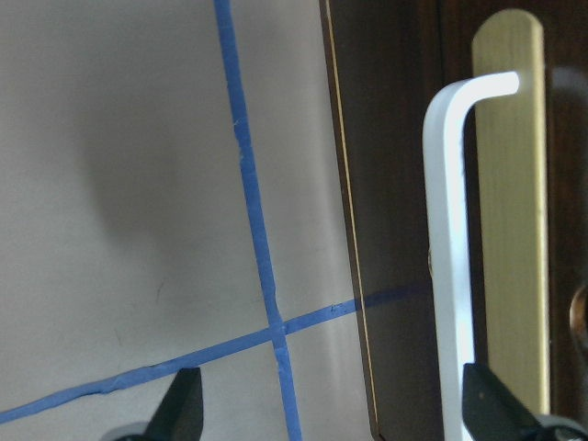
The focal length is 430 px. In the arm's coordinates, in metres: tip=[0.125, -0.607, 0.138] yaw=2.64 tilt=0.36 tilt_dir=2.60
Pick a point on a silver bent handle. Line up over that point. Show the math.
Silver bent handle: pixel (450, 106)
Spot straight below the gripper: (245, 284)
Offset right in the image ≈ 0.036 m
Offset up in the image ≈ 0.097 m
Image right, in the arm's axes = (cos(yaw), sin(yaw)) = (cos(2.64), sin(2.64)) = (-0.877, 0.481)
Image up, in the arm's axes = (-sin(yaw), cos(yaw)) = (-0.481, -0.877)
Move = offset right × image right + offset up × image up = 0.036 × (-0.877, 0.481) + 0.097 × (-0.481, -0.877) = (-0.078, -0.068) m
New position = tip + move = (0.125, -0.607) + (-0.078, -0.068) = (0.047, -0.675) m
Length of the move = √((-0.078)² + (-0.068)²) = 0.103 m
Lined up before the move (within 0.02 m)? 0.103 ≥ 0.02, so no
